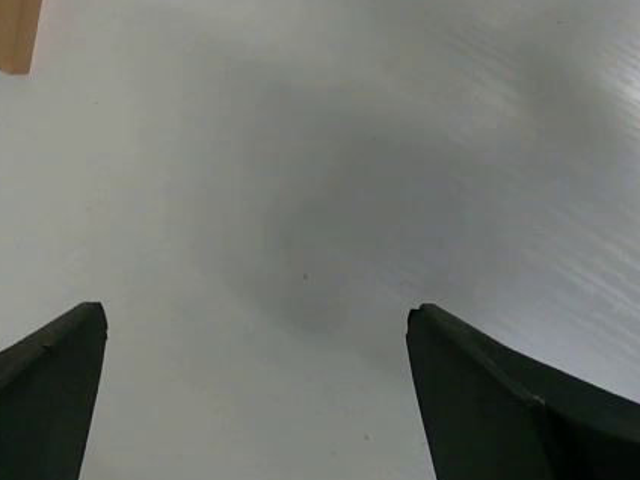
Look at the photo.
Prompt: Need depth of the spot at pixel (335, 332) from the camera. Round it.
Response: roughly 10 inches

Prompt: How much more distant than the spot at pixel (584, 418) is the spot at pixel (356, 376)? Round it.
Response: roughly 7 inches

Prompt: How far away from the viewer does the spot at pixel (18, 198) sit? Round it.
Response: roughly 12 inches

Prompt: At what distance from the camera does the spot at pixel (403, 88) appear? Round it.
Response: roughly 9 inches

Prompt: How far is the spot at pixel (325, 58) from where the picture was taken? Round it.
Response: roughly 9 inches

